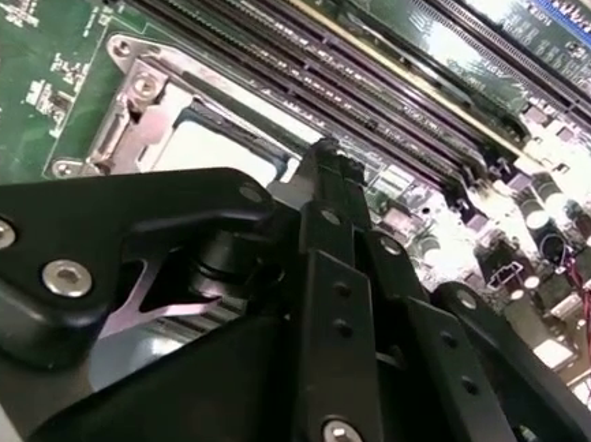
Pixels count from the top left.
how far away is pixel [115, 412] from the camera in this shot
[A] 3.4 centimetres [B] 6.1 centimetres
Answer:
B
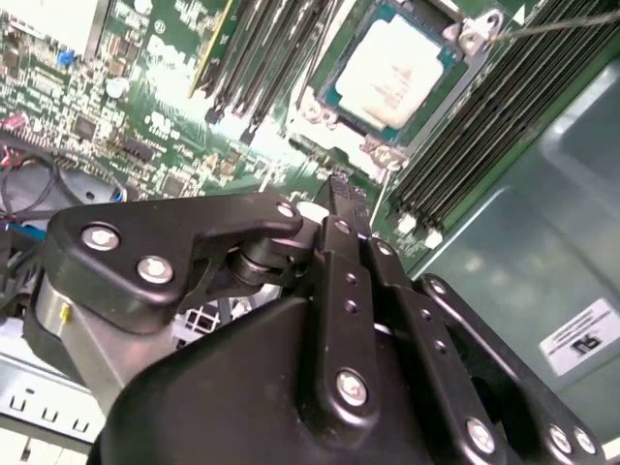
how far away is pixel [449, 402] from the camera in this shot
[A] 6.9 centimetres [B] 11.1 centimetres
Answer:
A
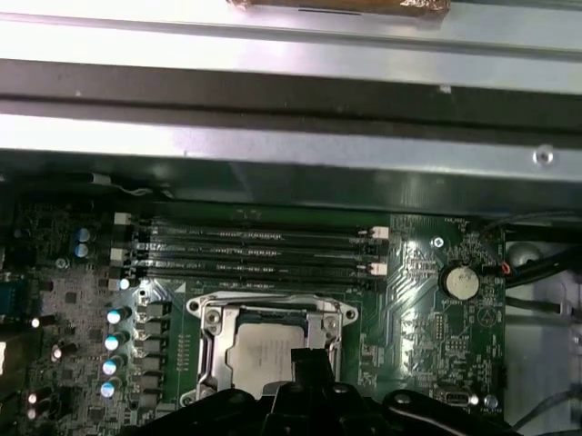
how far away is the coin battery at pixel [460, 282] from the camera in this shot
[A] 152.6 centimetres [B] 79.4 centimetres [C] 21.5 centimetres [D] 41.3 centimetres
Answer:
C
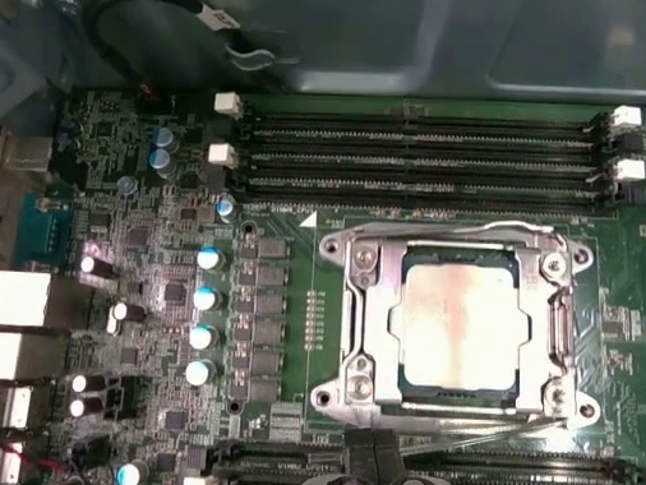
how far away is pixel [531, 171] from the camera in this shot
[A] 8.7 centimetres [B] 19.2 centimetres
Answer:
B
